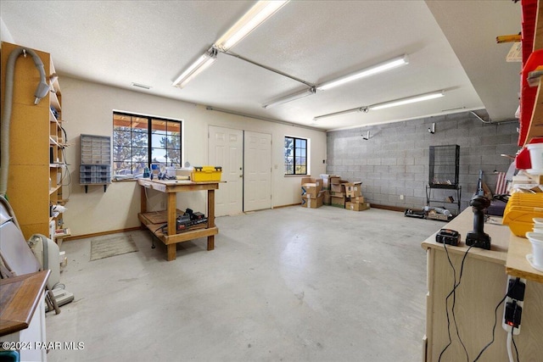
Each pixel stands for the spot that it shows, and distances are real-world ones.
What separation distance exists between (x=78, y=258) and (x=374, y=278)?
11.6 ft

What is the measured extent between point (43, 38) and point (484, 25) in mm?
4271

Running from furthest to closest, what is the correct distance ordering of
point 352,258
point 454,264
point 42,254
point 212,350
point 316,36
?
point 352,258
point 316,36
point 42,254
point 212,350
point 454,264

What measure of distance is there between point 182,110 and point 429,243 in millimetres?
4674

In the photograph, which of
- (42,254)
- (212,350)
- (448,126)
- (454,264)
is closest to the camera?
(454,264)

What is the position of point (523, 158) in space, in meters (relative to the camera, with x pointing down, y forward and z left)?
(-0.16, 1.52, -1.77)

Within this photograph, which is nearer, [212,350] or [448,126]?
[212,350]

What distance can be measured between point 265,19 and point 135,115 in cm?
327

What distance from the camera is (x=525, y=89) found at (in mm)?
681

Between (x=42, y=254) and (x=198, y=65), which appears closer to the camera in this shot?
(x=42, y=254)

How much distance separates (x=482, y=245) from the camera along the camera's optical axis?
1.08 metres

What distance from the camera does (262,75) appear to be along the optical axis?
10.7ft

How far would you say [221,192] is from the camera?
17.1ft

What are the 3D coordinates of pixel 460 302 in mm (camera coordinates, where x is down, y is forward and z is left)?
(622, 1114, -967)

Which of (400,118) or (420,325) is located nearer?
(420,325)

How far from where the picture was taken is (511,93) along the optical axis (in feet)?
10.3

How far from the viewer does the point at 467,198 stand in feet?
16.7

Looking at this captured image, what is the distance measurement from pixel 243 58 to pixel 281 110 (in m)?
2.49

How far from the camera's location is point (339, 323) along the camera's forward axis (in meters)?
1.61

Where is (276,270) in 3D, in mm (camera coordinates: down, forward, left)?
(1007, 2434, -52)

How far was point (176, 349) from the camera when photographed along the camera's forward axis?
1.38 metres

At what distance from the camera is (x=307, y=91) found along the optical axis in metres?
3.77

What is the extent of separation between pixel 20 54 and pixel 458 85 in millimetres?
5448
